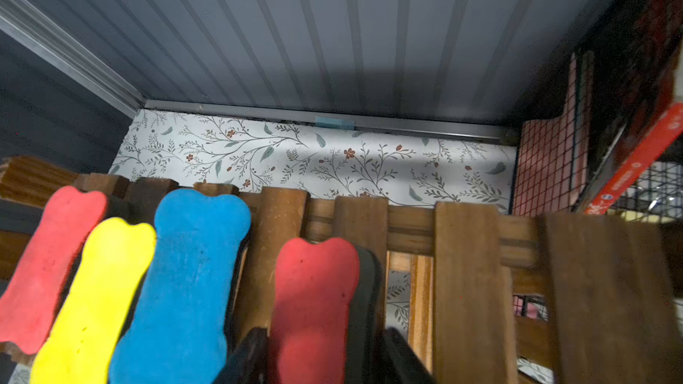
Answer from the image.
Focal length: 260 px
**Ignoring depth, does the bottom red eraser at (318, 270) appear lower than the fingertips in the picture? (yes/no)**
no

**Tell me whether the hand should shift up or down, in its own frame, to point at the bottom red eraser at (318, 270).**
up

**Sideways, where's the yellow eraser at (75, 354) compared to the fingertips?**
10.1 cm to the left

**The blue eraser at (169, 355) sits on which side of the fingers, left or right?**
left

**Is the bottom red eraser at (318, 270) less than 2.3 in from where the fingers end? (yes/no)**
yes

